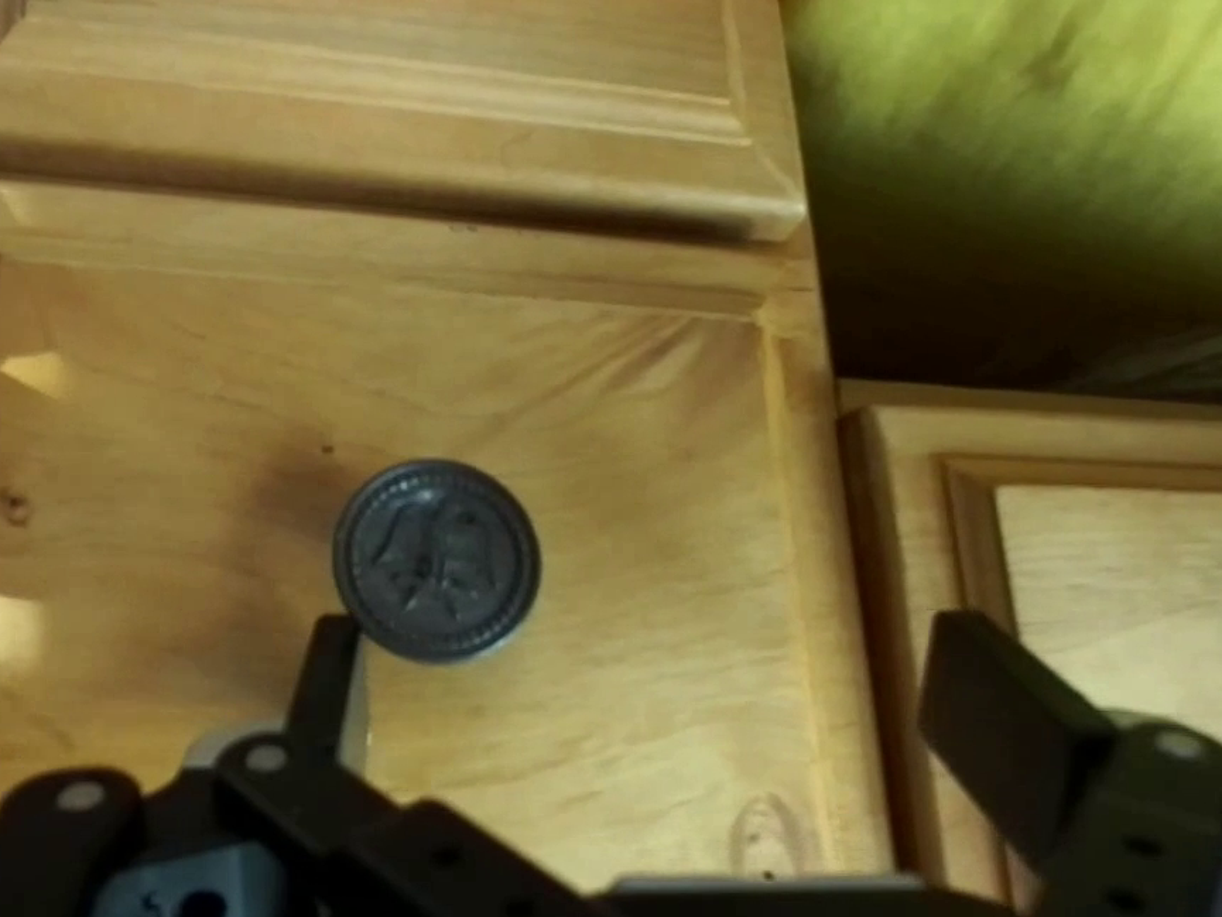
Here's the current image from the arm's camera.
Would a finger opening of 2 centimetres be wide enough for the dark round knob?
No

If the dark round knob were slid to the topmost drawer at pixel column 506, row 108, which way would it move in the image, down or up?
Up

